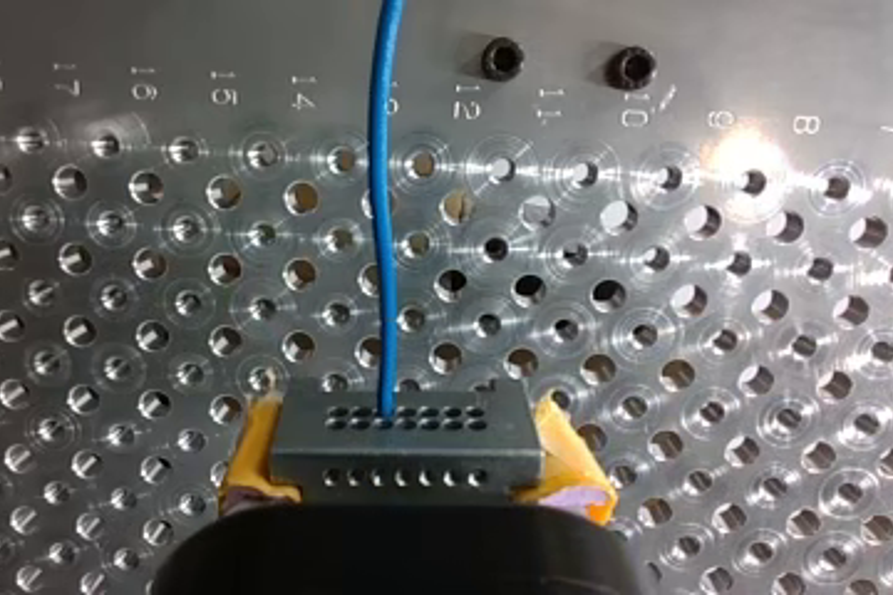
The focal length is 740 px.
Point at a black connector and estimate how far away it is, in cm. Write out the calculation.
Location: (631, 68)
Opposite edges: (606, 69), (656, 69)
Size in the image = 656 - 606 = 50 px
True size ≈ 1.1 cm
Distance = focal length * true size / size in the image = 740 * 1.1 / 50 = 16.3 cm
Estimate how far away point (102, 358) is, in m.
0.207
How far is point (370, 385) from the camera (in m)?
0.203
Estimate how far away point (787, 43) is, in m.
0.173
